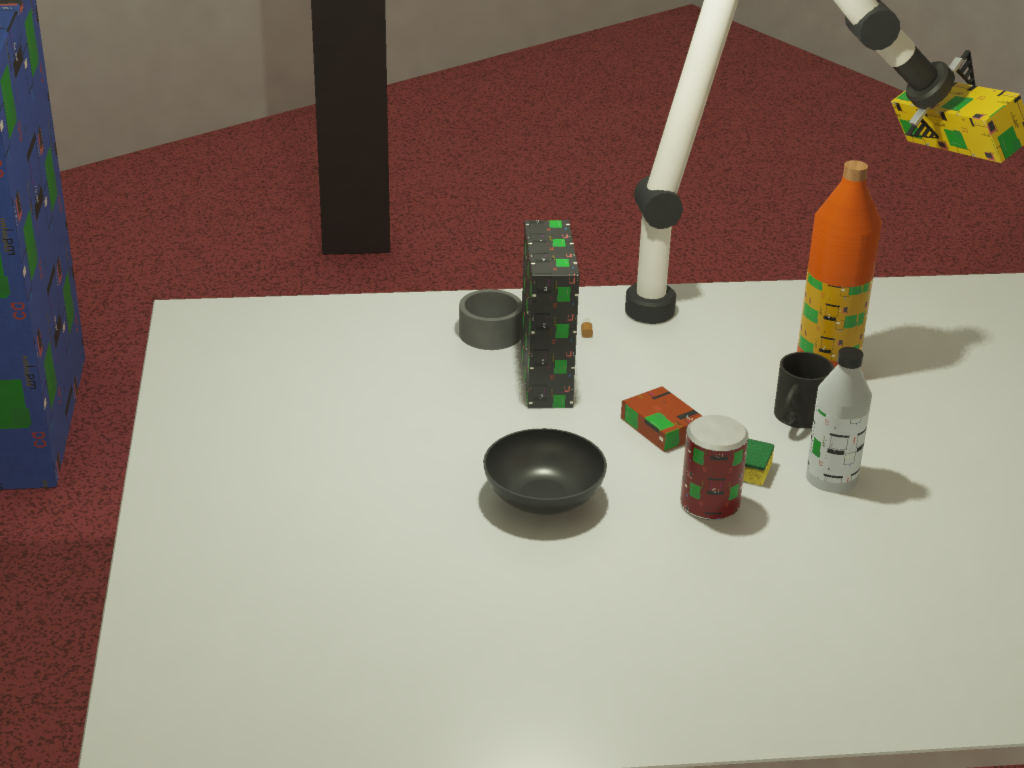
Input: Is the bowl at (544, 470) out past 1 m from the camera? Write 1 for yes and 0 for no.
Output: 1
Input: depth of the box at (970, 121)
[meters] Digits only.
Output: 2.26
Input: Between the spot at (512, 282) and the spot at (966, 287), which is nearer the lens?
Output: spot at (966, 287)
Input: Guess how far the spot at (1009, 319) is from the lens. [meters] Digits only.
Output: 2.42
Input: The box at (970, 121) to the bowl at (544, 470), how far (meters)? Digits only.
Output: 0.78
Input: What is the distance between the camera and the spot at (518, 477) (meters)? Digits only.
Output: 2.05
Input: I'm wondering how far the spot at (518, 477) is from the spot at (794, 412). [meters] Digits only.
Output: 0.39
